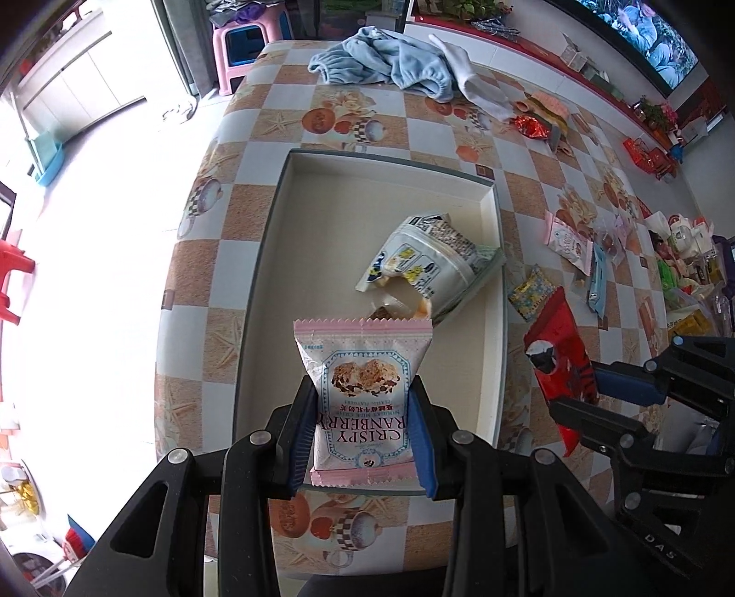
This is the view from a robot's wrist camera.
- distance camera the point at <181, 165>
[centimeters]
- Somewhere near 88.0 centimeters.
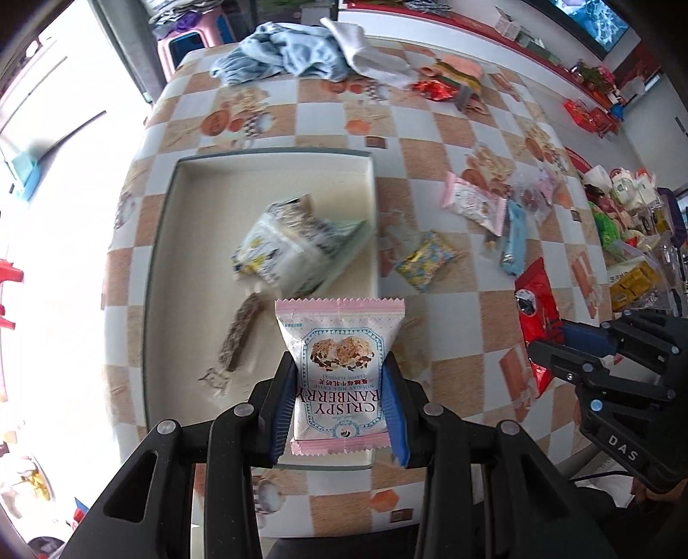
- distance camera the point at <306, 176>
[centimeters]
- Somewhere near 25.6 centimeters.
